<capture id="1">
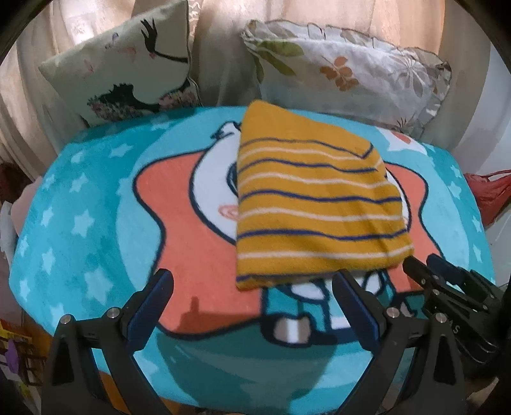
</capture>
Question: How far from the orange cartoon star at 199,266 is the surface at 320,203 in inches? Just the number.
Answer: 5.7

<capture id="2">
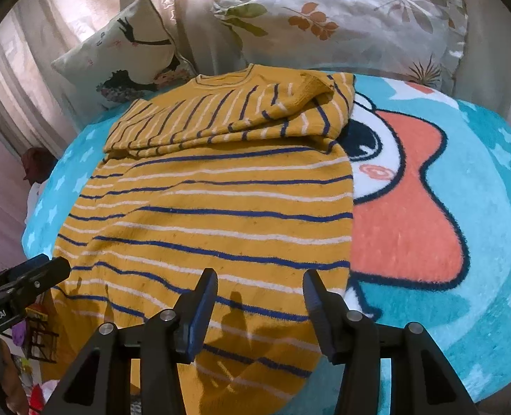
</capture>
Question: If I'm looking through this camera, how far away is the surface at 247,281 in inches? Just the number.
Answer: 6.3

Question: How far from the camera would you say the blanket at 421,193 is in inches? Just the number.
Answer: 6.8

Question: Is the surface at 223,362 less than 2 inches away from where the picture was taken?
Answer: no

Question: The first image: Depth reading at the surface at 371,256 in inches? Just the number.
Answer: 6.6

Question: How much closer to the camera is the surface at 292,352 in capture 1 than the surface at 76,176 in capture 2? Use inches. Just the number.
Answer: 7.8

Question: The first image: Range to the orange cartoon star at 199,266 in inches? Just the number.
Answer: 8.2

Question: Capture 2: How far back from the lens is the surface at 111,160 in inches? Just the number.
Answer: 12.3

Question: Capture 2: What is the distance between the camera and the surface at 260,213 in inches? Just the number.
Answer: 7.5

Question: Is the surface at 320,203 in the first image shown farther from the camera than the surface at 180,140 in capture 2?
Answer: no

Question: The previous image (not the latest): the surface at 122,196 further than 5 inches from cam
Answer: yes

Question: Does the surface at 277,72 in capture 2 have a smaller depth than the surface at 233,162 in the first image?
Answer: no

